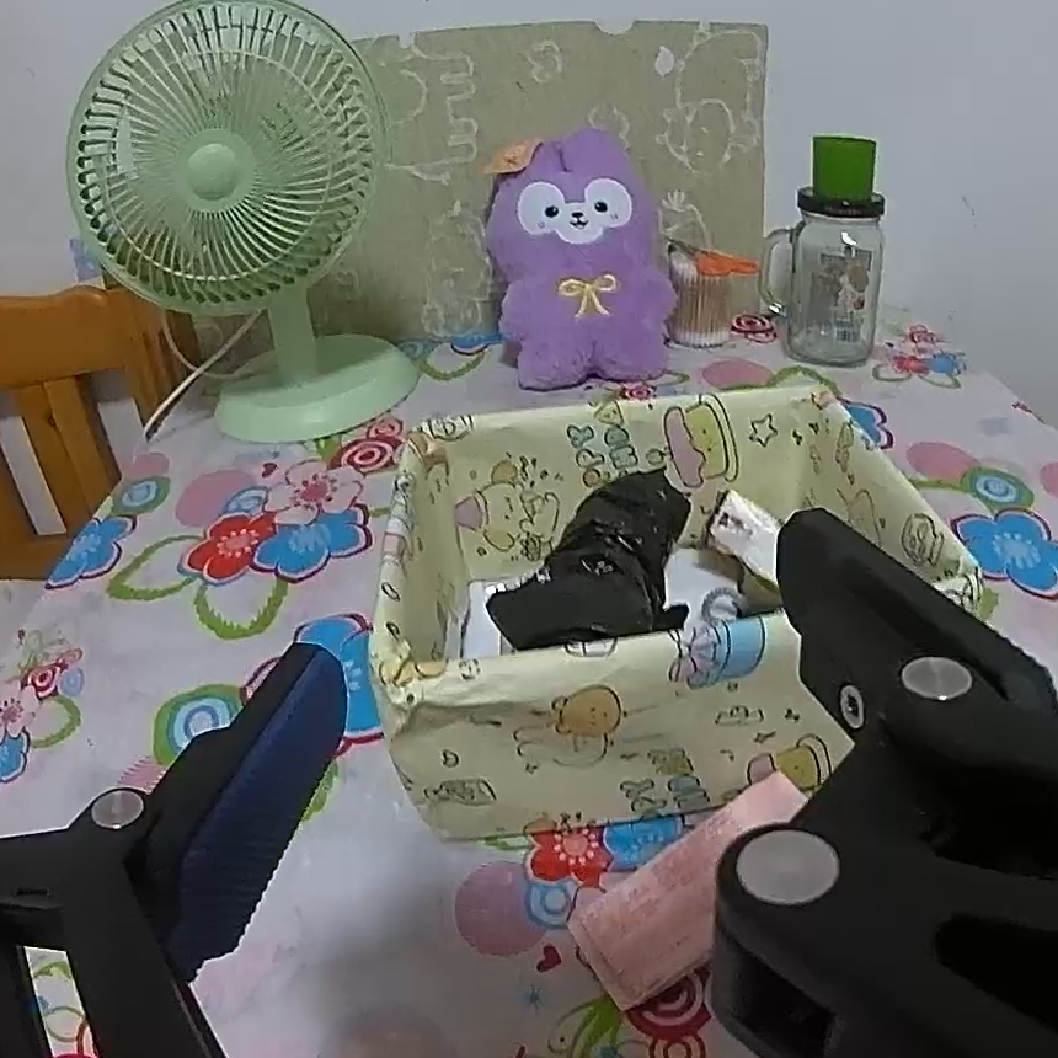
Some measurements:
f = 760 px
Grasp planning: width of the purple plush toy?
I'd estimate 0.122 m.
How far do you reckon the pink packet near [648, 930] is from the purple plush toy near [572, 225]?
0.491 m or so.
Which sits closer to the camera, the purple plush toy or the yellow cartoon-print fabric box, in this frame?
The yellow cartoon-print fabric box, by the look of it.
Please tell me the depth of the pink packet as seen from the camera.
The pink packet sits about 0.208 m away.
